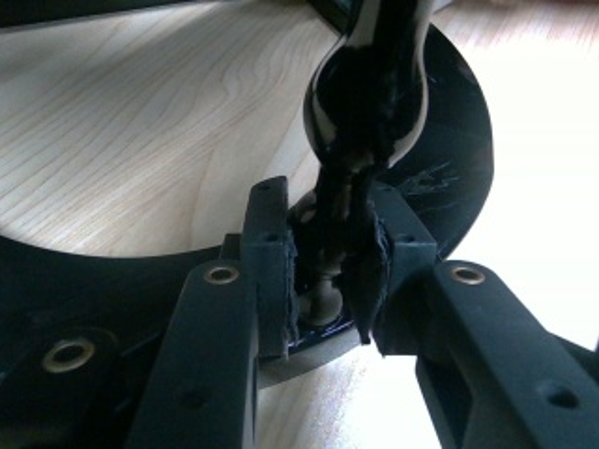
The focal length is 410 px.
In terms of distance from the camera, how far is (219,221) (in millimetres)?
140

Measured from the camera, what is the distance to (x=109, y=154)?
0.15 metres

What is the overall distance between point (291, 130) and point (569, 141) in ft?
0.41

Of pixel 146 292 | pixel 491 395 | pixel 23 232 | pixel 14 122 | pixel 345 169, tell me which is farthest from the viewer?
pixel 14 122

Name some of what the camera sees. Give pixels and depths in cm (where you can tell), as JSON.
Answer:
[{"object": "base ring", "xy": [450, 159]}, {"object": "thin black post", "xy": [365, 103], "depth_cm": 6.7}]

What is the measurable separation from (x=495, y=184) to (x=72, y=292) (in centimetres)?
15.2

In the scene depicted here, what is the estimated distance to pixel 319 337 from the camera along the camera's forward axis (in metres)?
0.10

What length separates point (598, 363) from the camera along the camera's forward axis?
2.45 inches

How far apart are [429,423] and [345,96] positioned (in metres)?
0.09

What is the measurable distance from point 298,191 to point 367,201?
0.07 m

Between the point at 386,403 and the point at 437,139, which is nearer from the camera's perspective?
the point at 386,403

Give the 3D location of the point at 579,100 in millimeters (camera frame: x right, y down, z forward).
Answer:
(139, -62, 202)

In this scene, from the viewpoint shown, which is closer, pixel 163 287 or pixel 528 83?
pixel 163 287

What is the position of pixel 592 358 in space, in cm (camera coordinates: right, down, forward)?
(4.6, 2.1, 6.3)

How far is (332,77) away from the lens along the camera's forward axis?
68mm

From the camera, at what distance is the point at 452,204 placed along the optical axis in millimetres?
137

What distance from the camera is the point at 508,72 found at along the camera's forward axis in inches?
8.33

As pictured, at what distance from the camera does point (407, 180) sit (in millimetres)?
140
